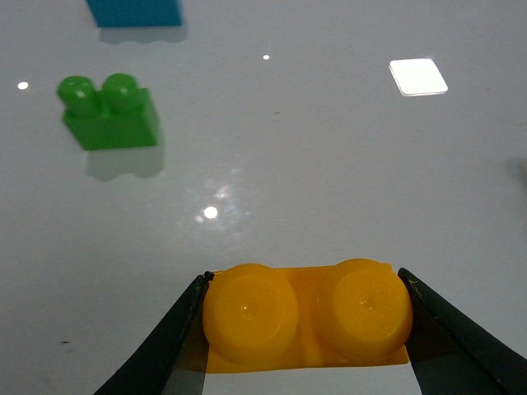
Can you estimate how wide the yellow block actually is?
around 0.029 m
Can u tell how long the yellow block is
around 0.054 m
